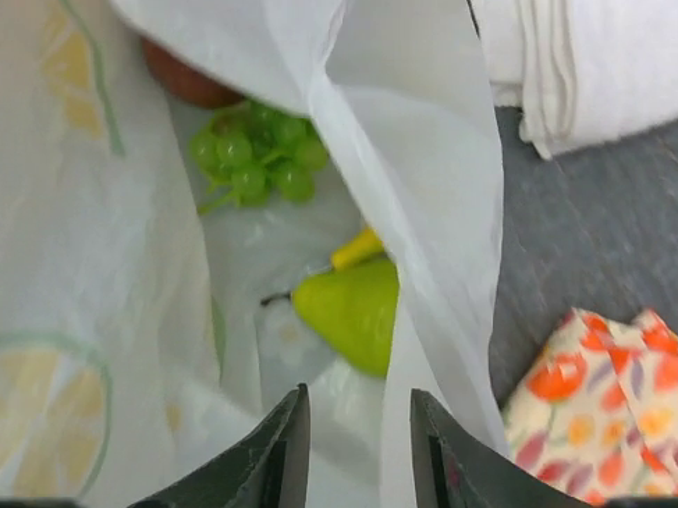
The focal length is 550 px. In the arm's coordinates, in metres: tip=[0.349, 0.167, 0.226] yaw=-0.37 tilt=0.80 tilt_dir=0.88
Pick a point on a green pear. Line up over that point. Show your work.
Green pear: at (347, 305)
Going straight down, the gripper lands at: (258, 327)
Offset right in the picture ~ 0.046 m
Offset up in the picture ~ 0.016 m
Picture right, in the arm's axes = (cos(yaw), sin(yaw)) = (cos(-0.37), sin(-0.37)) = (0.932, -0.362)
Picture up, in the arm's axes = (-sin(yaw), cos(yaw)) = (0.362, 0.932)
Move = offset right * picture right + offset up * picture up = 0.046 * (0.932, -0.362) + 0.016 * (0.362, 0.932) = (0.049, -0.002) m
Goal = tip + move = (0.349, 0.167) + (0.049, -0.002) = (0.398, 0.165) m
Length of the move = sqrt(0.049**2 + (-0.002)**2) = 0.049 m
Lined up before moving (within 0.02 m)? 0.049 >= 0.02, so no
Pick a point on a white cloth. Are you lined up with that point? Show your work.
White cloth: at (597, 68)
Going straight down, the gripper lands at: (258, 327)
Offset right in the picture ~ 0.211 m
Offset up in the picture ~ 0.164 m
Picture right, in the arm's axes = (cos(yaw), sin(yaw)) = (cos(-0.37), sin(-0.37)) = (0.932, -0.362)
Picture up, in the arm's axes = (-sin(yaw), cos(yaw)) = (0.362, 0.932)
Move = offset right * picture right + offset up * picture up = 0.211 * (0.932, -0.362) + 0.164 * (0.362, 0.932) = (0.256, 0.076) m
Goal = tip + move = (0.349, 0.167) + (0.256, 0.076) = (0.605, 0.243) m
Length of the move = sqrt(0.256**2 + 0.076**2) = 0.267 m
Lined up (within 0.02 m)? 0.267 >= 0.02, so no
